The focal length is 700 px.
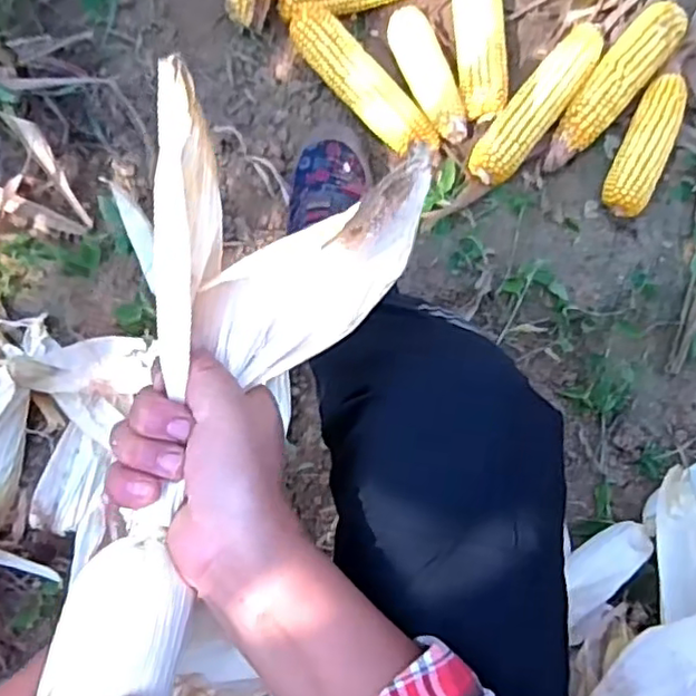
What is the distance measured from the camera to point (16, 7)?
0.793 metres

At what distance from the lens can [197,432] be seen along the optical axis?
1.077 feet

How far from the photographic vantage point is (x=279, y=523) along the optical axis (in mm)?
315

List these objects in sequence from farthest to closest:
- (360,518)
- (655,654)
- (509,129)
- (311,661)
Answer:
(509,129)
(655,654)
(360,518)
(311,661)

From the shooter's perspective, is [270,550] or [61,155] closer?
[270,550]

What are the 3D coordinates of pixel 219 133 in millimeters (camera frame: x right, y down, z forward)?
(-139, -233, 801)

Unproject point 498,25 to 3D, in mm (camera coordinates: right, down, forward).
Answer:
(162, -344, 770)

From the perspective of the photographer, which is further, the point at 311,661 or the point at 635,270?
the point at 635,270

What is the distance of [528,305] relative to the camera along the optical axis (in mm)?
787

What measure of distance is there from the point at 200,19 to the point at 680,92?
539 millimetres

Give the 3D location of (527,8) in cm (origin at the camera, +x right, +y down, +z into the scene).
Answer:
(20.5, -38.4, 81.6)

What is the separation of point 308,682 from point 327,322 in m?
0.167

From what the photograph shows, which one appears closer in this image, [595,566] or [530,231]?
[595,566]

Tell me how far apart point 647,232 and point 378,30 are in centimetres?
38.4

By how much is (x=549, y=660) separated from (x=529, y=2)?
2.414 feet

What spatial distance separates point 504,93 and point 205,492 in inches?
24.76

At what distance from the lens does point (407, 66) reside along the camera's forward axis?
808mm

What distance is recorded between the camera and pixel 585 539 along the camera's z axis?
0.715m

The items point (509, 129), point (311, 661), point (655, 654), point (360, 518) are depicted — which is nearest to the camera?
point (311, 661)

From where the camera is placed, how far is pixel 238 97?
0.819 metres

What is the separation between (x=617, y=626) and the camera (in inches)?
25.56

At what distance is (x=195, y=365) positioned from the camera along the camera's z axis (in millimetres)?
345

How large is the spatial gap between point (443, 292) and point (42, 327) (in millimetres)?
423
